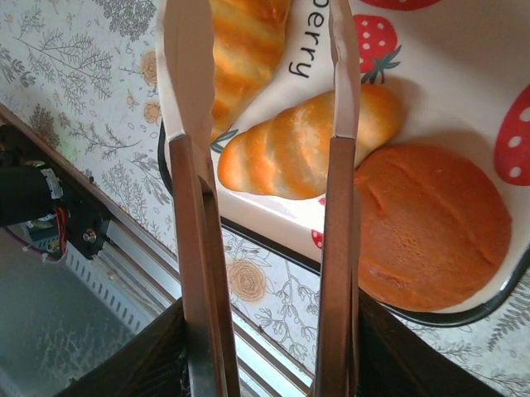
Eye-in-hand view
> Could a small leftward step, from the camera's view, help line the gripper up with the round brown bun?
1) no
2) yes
1
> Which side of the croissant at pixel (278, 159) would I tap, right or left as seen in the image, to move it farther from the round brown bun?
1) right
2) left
1
